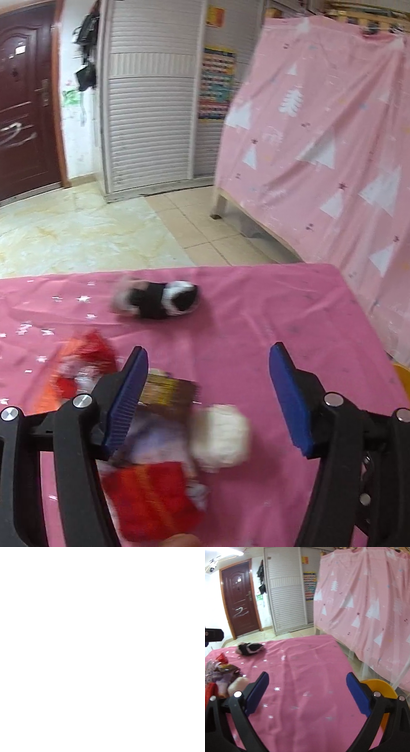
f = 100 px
- farther from lens, the spot at pixel (241, 613) or the pink cloth at pixel (305, 668): spot at pixel (241, 613)
- distant one of the spot at pixel (318, 604), the yellow bin at pixel (381, 689): spot at pixel (318, 604)
- distance from camera to the spot at pixel (285, 634) (meters): 2.19
- camera-to-spot at pixel (336, 635) distance (meters): 1.34
- viewer distance to the spot at pixel (342, 620) (meters): 1.19
- Distance (the yellow bin at pixel (381, 689), the pink cloth at pixel (305, 668)) (meters): 0.31
- the spot at pixel (374, 580) depth (meters): 0.66
